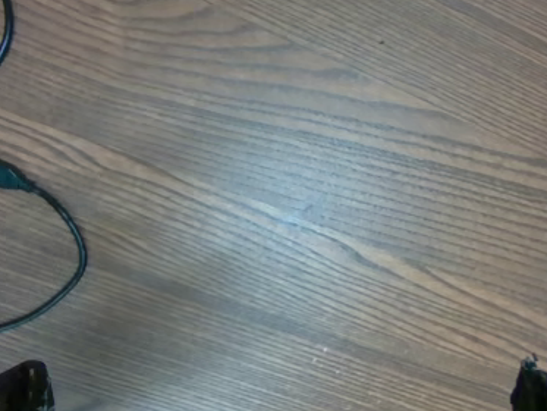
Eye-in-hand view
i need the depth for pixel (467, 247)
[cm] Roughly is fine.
37 cm.
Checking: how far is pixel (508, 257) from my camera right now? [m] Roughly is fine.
0.38 m.
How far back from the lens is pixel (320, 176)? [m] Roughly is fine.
0.35 m.
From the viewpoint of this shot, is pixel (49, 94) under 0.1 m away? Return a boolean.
False
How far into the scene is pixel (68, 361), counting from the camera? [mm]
318 mm.
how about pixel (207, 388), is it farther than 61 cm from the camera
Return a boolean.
False
